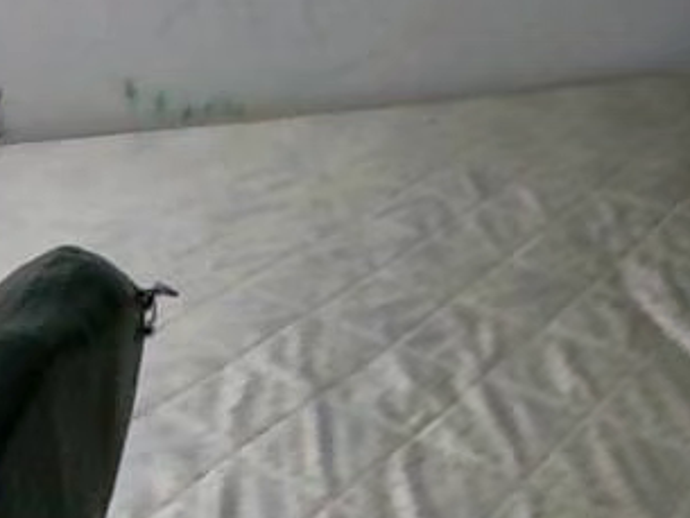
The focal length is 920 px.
Work out how far the point at (539,311) is from the camera's viewpoint.
[A] 22.7 cm
[B] 44.2 cm
[C] 11.6 cm
[D] 86.1 cm
Answer: [D] 86.1 cm
From the camera's viewpoint, is the point at (516,218) closer in than the point at (645,367)?
[A] Yes
[B] No
Answer: [B] No
From this vantage point, how far off is the point at (354,188)?
[A] 62.1 cm
[B] 112.2 cm
Answer: [B] 112.2 cm
Hey, which is nearer the camera, the point at (302,195) or the point at (245,469)?
[A] the point at (245,469)
[B] the point at (302,195)
Answer: [A] the point at (245,469)
what depth is the point at (360,299) at
[A] 29.2 cm
[B] 90.3 cm
[C] 16.6 cm
[D] 51.3 cm
Answer: [B] 90.3 cm
Taking depth into account, what's the distance between the point at (354,188) and the point at (245,469)?
[A] 23.1 cm
[B] 49.3 cm
Answer: [B] 49.3 cm
